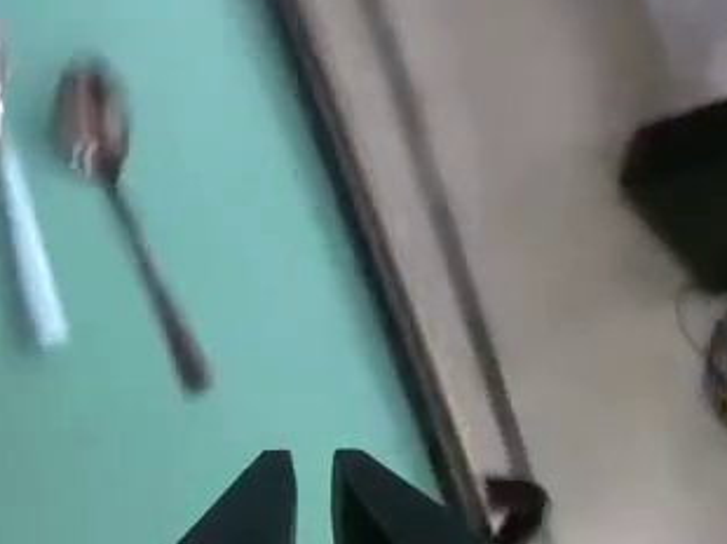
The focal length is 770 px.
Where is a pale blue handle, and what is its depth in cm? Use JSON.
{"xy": [34, 263], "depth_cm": 35.5}
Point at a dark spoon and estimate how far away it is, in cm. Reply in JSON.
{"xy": [90, 94], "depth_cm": 36.7}
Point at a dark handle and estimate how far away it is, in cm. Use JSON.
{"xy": [184, 345], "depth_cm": 40.4}
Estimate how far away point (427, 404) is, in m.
0.494
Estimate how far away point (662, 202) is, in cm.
233.6
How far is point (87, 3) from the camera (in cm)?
38.6
